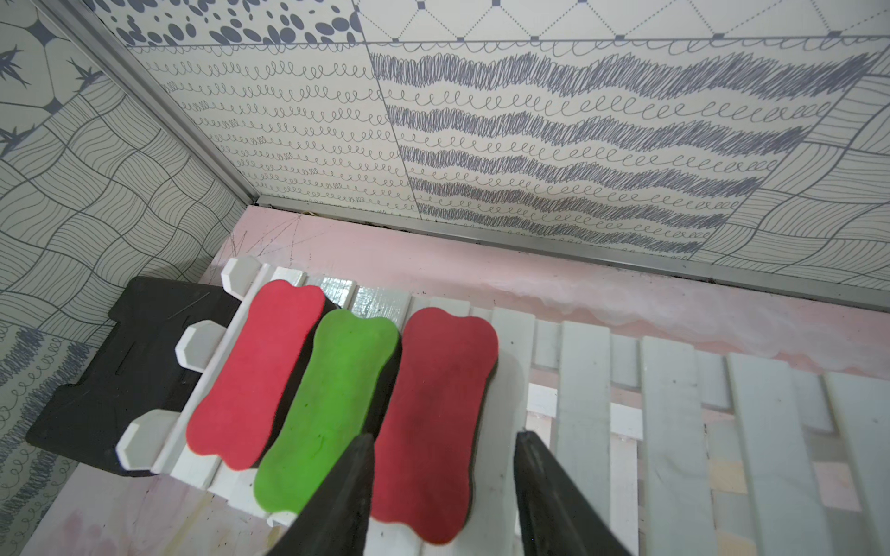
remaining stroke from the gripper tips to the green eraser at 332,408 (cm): 2.0
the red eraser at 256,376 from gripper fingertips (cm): 8.4
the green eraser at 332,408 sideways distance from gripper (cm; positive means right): -4.1
